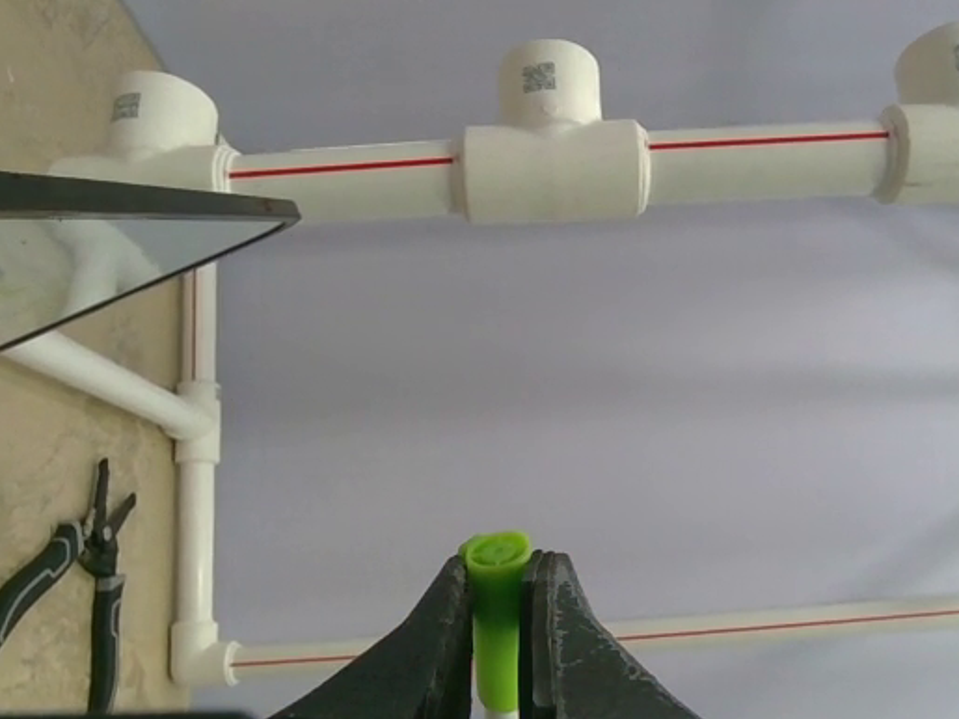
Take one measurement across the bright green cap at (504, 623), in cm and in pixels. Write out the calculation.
True size ≈ 2.9 cm
Edge pixels: (494, 535), (514, 709)
Size in the image = √((514 − 494)² + (709 − 535)²) = 175 px
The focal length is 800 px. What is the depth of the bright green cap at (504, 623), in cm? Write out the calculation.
Depth = focal length × true size / size in the image = 800 × 2.9 / 175 = 13.3 cm
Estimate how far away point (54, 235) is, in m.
0.14
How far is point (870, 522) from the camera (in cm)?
73.5
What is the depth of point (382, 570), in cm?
72.5
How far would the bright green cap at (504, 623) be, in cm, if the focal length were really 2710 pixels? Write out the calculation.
Depth = focal length × true size / size in the image = 2710 × 2.9 / 175 = 44.9 cm
